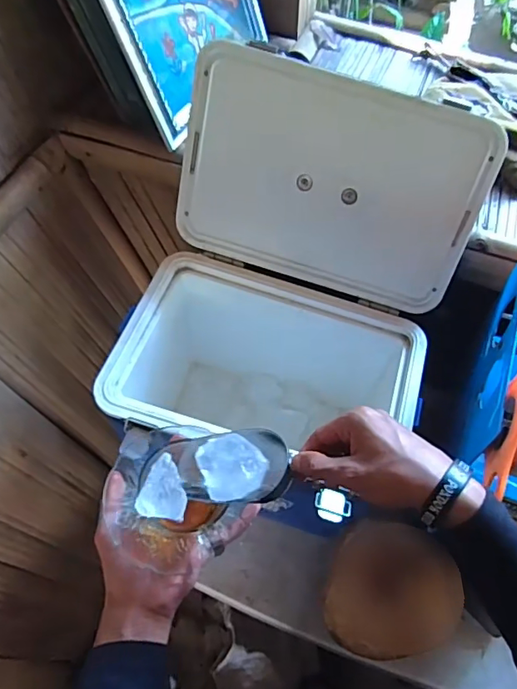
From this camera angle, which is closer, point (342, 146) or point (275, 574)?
point (342, 146)

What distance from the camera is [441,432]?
2.561 ft

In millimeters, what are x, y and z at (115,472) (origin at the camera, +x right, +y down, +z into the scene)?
(-138, 125, 502)

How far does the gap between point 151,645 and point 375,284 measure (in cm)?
47.5

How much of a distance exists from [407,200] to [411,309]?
14.4 centimetres

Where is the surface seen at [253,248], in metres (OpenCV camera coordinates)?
(-0.004, -0.128, 0.678)

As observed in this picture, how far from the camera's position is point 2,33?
670 mm

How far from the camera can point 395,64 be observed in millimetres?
893

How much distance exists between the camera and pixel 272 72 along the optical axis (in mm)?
576

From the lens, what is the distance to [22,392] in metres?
0.789

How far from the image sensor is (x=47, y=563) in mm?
880

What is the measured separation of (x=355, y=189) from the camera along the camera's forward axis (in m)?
0.617

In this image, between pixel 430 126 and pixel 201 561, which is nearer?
pixel 201 561

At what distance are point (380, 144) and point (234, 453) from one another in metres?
0.397

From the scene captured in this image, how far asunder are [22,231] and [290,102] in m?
0.422

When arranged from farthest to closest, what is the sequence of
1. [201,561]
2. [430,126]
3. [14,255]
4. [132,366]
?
[14,255] > [132,366] > [430,126] > [201,561]

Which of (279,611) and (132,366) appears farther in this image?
(279,611)

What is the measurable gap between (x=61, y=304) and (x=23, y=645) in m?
0.573

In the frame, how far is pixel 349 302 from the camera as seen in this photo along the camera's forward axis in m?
0.679

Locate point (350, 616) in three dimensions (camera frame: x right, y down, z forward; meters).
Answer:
(0.127, 0.368, 0.668)

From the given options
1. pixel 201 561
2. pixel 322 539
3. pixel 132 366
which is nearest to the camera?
pixel 201 561

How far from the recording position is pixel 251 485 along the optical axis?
417 millimetres

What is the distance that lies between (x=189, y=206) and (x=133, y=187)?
0.174 meters
